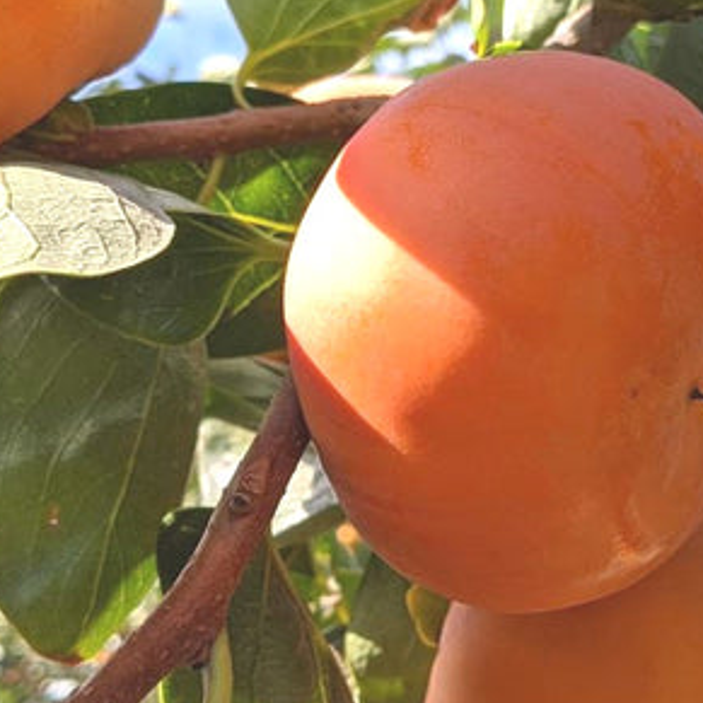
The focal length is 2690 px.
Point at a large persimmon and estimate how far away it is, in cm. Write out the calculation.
Pixel: (530, 327)
Endpoints: (506, 607), (554, 51)
Apparent size = √((554 - 506)² + (607 - 51)²) = 558 px
True size ≈ 7.5 cm
Depth = focal length × true size / apparent size = 2690 × 7.5 / 558 = 36.2 cm
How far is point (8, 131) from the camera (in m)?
0.405
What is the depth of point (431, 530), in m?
0.364
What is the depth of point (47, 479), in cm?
41.5
